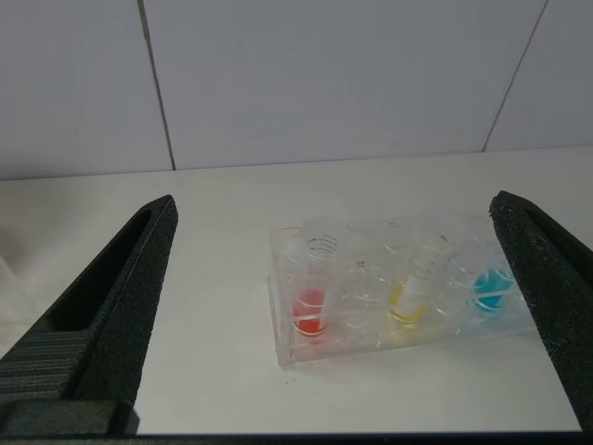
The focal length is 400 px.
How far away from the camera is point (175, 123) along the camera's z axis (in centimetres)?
43.2

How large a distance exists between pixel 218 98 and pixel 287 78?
0.075 m

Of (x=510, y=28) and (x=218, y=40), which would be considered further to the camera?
(x=510, y=28)

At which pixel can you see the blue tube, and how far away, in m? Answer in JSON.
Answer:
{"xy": [490, 290], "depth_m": 0.314}

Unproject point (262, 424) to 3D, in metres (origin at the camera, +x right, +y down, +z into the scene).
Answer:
(-0.024, 0.140, 0.277)

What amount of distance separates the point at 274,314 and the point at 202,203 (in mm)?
164

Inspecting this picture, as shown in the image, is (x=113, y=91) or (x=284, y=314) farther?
(x=113, y=91)

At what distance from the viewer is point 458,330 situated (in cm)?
33.4

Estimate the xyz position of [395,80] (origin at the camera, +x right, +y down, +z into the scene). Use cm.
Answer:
(11.0, -15.7, 43.7)

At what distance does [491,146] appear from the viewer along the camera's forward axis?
1.731 ft

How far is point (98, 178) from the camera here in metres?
0.457

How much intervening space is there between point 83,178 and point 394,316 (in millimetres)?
370

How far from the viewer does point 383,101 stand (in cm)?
45.3

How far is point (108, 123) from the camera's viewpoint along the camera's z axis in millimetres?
420

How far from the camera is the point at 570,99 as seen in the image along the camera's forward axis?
49.3cm

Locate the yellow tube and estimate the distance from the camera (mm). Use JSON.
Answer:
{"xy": [407, 300], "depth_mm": 327}

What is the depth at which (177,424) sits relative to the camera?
275 millimetres

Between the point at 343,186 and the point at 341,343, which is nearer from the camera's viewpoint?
the point at 341,343

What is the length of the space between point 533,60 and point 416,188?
0.196 meters
